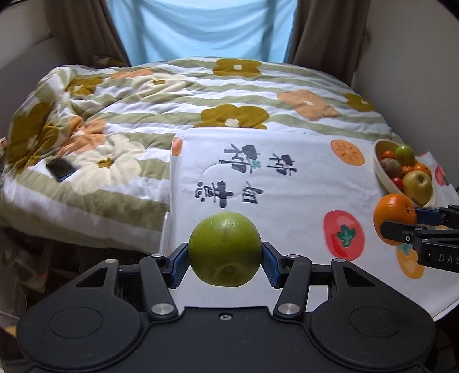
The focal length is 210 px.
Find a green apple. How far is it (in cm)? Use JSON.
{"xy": [225, 249], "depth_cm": 11.9}
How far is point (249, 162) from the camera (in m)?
0.35
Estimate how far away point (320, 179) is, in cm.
33.4
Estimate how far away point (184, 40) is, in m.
1.17
